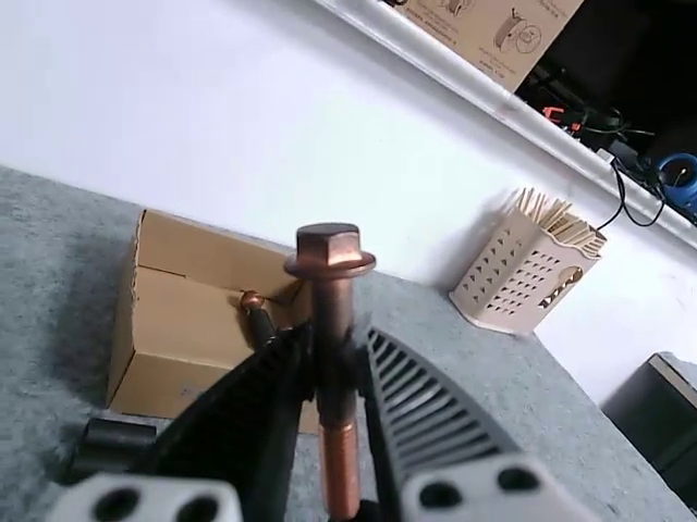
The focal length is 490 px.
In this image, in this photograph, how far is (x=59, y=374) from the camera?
282 mm

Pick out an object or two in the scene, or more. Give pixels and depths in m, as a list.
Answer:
- loose sleeve (114, 434): 0.256 m
- copper bolt (330, 317): 0.117 m
- cardboard box (180, 333): 0.362 m

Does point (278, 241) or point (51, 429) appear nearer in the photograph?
point (51, 429)

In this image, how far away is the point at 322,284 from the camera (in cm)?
11.4

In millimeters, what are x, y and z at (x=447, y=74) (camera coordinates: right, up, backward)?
(102, 192, -506)

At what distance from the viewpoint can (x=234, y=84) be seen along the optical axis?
1.485ft

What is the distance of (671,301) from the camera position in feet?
3.38

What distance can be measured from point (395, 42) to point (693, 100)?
754mm

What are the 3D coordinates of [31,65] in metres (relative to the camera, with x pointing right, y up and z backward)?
(-0.247, 0.153, -0.384)

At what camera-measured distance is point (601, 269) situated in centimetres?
85.7

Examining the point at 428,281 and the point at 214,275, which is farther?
the point at 428,281

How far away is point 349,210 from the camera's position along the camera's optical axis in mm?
589

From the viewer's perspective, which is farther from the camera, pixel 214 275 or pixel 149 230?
pixel 214 275

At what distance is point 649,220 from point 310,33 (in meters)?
0.65

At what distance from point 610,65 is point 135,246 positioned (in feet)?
3.20

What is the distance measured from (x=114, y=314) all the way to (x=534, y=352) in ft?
1.98

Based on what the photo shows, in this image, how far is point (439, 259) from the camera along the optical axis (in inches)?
27.70

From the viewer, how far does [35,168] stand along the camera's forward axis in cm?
42.7
